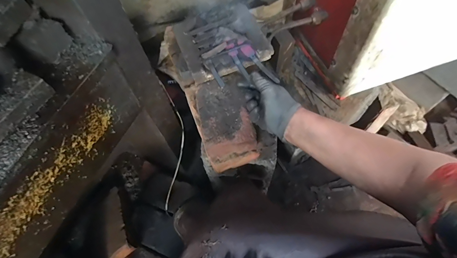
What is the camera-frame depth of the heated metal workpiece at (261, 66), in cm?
51.9
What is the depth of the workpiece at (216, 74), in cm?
50.8
